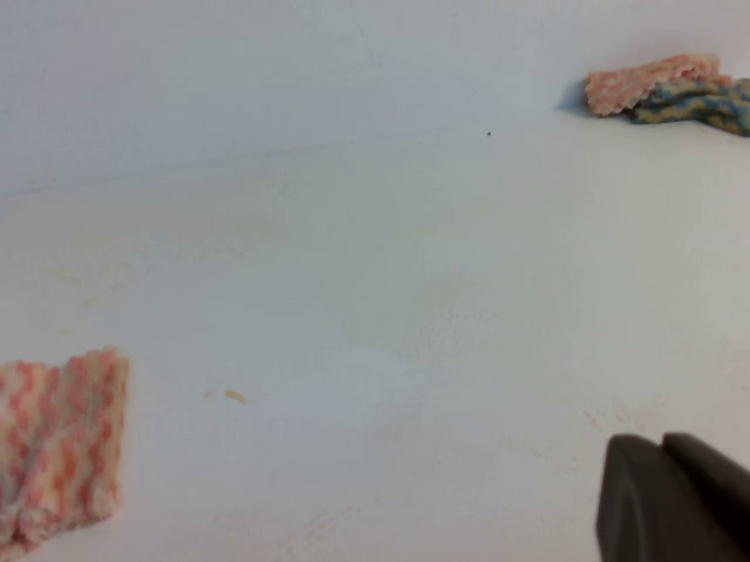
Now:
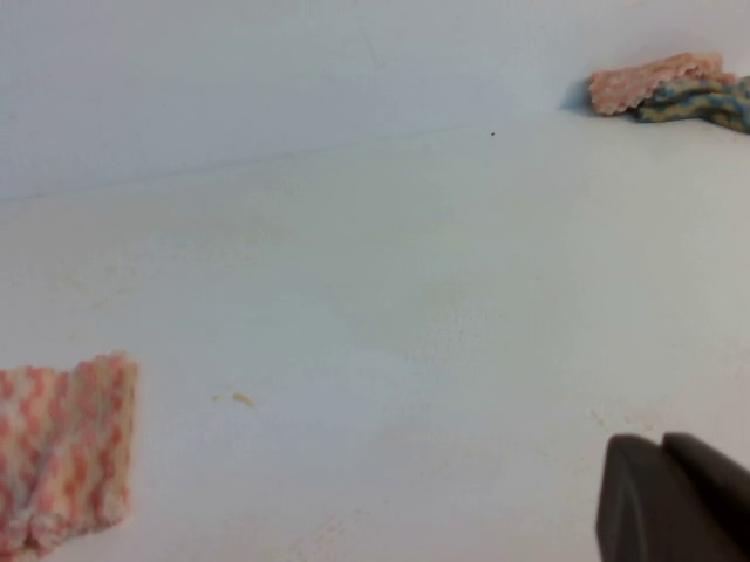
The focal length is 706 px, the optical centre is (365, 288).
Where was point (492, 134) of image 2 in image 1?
[489, 133]
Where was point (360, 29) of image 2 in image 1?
[357, 27]
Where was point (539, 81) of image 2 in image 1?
[536, 81]
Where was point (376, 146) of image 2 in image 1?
[372, 145]
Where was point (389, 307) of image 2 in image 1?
[383, 305]
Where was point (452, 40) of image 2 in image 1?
[450, 39]
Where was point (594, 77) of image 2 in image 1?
[591, 78]
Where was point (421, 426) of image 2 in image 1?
[413, 424]
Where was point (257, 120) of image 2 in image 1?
[253, 116]
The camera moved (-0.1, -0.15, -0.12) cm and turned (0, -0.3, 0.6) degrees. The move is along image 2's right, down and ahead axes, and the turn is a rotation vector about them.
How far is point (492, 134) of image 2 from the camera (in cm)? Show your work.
In image 1: (489, 133)
Lens distortion: small
Without the rotation = (489, 133) rotated by (0, 0.3, -0.6) degrees = (491, 132)
Shift in y = 132 − 134 = -2 px, too small to triangulate
Depth ≈ 54.6 cm
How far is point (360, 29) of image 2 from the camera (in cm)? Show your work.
In image 1: (357, 27)
Lens distortion: small
Without the rotation = (357, 27) rotated by (0, 0.3, -0.6) degrees = (358, 27)
Shift in x = 358 − 360 = -2 px, too small to triangulate
Depth ≈ 49.6 cm
